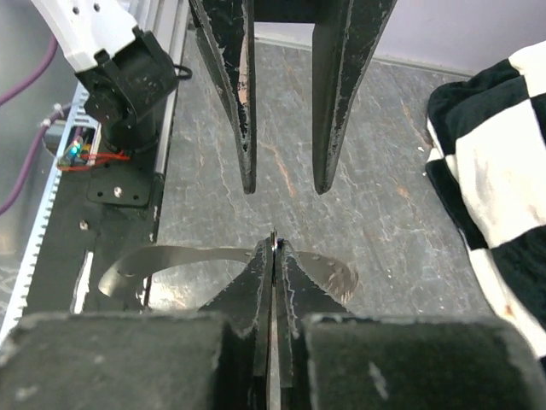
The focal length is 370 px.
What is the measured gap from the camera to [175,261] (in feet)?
1.383

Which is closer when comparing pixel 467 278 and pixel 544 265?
pixel 544 265

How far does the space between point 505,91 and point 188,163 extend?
0.447 meters

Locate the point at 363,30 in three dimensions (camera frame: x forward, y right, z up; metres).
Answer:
(0.118, 0.029, 0.056)

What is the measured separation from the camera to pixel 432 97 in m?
0.616

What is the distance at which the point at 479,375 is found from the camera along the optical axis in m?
0.029

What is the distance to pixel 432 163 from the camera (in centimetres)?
55.4

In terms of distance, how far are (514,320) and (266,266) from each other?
1.575 feet

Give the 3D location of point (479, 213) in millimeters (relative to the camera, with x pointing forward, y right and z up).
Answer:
(491, 279, -12)

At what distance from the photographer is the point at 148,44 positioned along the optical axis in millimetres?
362

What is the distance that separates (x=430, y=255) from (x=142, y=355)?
1.702ft

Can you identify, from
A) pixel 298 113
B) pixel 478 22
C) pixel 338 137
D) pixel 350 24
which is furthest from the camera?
pixel 478 22

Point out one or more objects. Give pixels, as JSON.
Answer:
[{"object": "keyring", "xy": [167, 259]}]

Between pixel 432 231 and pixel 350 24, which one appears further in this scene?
pixel 432 231

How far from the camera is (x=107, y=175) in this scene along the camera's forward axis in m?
0.440

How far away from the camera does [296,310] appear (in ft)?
0.258

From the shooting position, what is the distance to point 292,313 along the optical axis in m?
0.076

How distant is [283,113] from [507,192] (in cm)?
32.0
